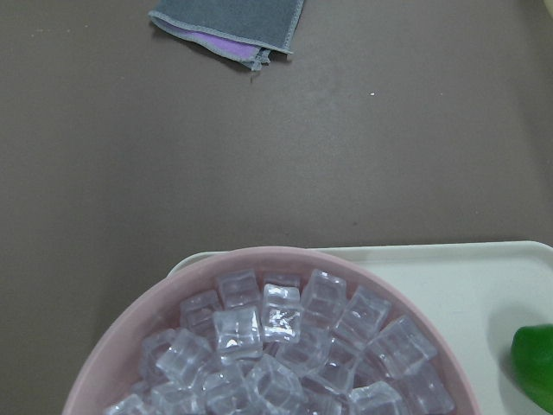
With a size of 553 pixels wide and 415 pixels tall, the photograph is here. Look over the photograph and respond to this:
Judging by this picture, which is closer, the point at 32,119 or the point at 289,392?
the point at 289,392

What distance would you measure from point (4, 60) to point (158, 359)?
323mm

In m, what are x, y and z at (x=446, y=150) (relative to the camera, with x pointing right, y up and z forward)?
(0.144, 0.047, 0.341)

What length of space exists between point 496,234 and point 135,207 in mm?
290

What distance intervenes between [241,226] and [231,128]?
3.51 inches

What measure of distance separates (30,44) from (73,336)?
27.2 centimetres

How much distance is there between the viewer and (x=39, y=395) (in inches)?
10.92

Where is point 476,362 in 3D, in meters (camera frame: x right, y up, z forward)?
(0.142, -0.111, 0.284)

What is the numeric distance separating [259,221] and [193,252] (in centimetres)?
5.7

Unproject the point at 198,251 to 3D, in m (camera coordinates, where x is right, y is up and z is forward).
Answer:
(-0.062, -0.035, 0.311)

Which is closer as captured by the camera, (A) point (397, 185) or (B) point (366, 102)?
(A) point (397, 185)

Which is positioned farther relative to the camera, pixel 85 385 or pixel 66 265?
pixel 66 265

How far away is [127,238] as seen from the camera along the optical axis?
31.4cm

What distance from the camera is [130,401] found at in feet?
0.718

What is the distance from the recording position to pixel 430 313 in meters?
0.295

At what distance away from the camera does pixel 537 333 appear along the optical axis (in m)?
0.260

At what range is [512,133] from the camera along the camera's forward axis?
34.7cm

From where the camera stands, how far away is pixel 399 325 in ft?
0.684

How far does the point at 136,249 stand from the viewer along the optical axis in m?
0.312

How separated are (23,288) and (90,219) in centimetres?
6.9

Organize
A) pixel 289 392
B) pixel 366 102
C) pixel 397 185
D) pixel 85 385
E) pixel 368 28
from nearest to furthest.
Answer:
pixel 85 385 → pixel 289 392 → pixel 397 185 → pixel 366 102 → pixel 368 28

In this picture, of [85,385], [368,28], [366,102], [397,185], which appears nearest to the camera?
[85,385]

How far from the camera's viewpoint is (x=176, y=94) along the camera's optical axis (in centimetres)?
35.6
